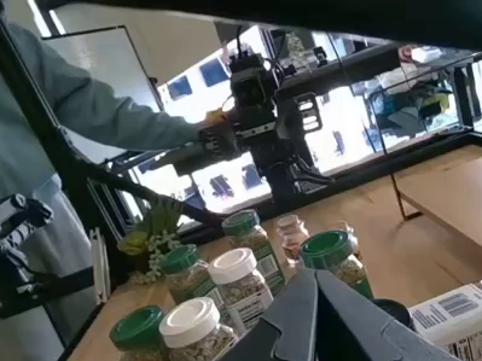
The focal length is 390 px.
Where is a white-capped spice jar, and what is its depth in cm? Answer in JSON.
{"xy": [237, 277], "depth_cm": 34.6}
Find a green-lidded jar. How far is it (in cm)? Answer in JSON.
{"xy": [327, 248], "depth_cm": 31.2}
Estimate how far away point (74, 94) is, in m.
0.744
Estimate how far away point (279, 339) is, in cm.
6.5
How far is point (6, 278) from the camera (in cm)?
75.3
